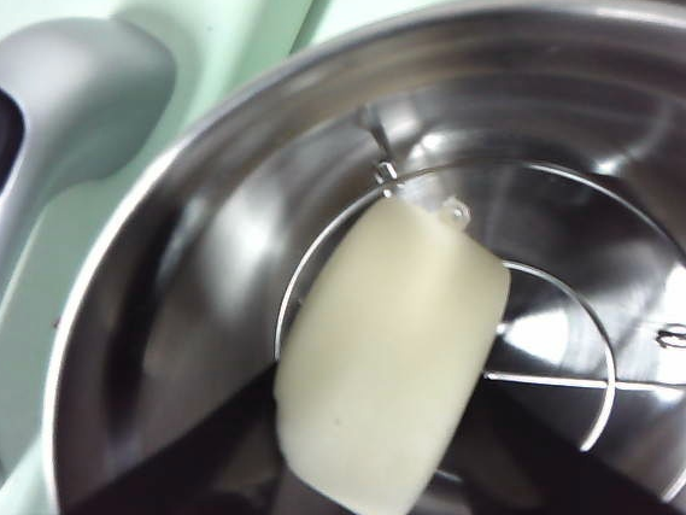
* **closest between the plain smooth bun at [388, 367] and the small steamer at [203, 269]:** plain smooth bun
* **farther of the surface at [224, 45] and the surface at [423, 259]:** surface at [224, 45]
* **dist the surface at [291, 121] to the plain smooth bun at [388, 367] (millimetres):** 48
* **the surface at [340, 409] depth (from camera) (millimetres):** 92
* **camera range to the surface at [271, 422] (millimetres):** 99
